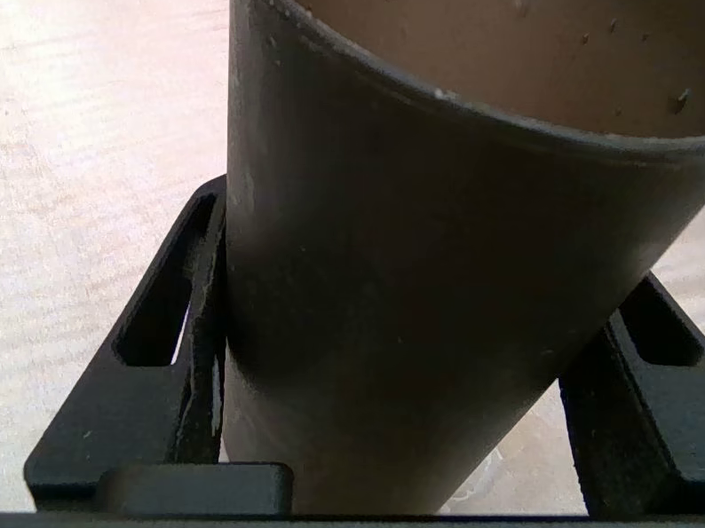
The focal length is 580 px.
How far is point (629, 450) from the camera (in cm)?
7.5
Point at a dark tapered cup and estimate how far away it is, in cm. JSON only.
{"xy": [510, 90], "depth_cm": 11.4}
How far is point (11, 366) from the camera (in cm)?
15.1
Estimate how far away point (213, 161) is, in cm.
23.0
